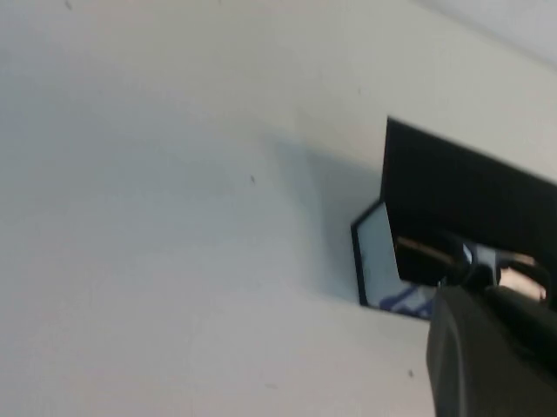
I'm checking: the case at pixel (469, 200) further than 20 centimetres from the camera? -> yes
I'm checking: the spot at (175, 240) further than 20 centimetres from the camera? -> yes
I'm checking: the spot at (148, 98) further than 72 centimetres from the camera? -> no
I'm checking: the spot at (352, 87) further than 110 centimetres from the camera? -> no
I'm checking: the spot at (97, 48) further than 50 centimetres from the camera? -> no
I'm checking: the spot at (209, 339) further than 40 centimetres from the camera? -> no
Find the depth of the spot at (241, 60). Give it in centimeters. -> roughly 40.7 centimetres
